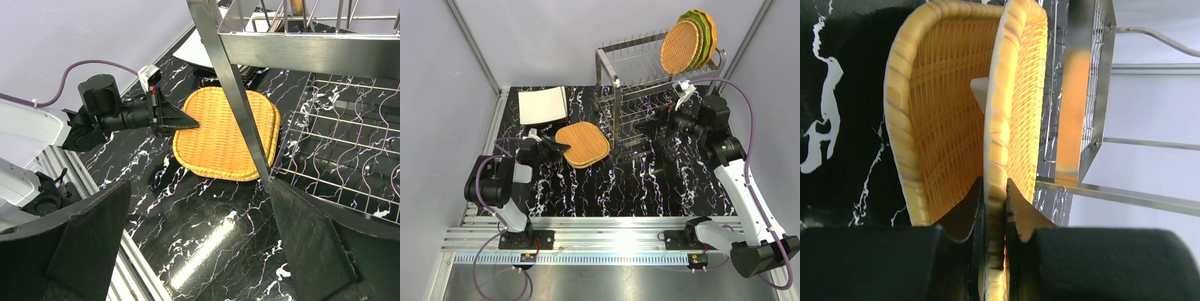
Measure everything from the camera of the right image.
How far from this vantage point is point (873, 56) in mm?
131

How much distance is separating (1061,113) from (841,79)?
24.6cm

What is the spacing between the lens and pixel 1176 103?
781mm

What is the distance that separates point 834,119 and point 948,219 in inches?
3.09

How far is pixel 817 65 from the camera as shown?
108 mm

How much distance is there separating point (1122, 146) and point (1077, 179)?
1.967 feet

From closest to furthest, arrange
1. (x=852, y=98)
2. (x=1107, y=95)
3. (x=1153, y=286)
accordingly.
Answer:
(x=1153, y=286), (x=852, y=98), (x=1107, y=95)

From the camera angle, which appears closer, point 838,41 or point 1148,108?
point 838,41

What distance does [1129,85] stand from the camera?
842 millimetres

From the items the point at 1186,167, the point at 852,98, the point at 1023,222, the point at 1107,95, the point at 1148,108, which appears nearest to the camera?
the point at 1023,222

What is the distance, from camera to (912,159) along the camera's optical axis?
131 mm

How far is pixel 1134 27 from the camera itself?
0.581 meters

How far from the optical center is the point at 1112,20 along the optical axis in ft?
1.724

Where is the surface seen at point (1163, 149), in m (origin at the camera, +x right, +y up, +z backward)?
(0.511, 0.003, -0.780)

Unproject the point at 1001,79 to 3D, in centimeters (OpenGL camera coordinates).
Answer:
(0.1, 2.9, -10.3)

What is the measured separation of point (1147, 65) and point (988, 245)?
90.8 centimetres

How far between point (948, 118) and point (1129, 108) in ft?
2.677

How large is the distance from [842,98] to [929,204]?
73 mm

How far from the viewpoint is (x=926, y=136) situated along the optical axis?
0.152 meters

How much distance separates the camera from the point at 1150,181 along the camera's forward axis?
0.785 m

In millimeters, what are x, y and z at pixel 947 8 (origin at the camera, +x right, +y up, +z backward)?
(-28, 77, -135)

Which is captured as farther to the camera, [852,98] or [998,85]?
[852,98]

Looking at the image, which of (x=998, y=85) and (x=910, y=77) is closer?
(x=998, y=85)
